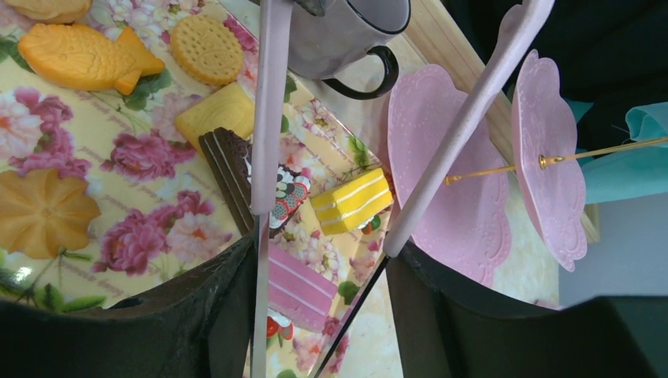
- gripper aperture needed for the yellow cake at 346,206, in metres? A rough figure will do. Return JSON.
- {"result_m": 0.04}
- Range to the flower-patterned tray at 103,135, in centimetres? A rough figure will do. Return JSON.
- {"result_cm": 18}
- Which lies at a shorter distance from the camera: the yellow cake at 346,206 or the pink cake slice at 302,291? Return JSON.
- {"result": "pink cake slice"}
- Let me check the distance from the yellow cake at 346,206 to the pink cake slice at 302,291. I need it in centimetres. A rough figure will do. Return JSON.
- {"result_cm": 7}
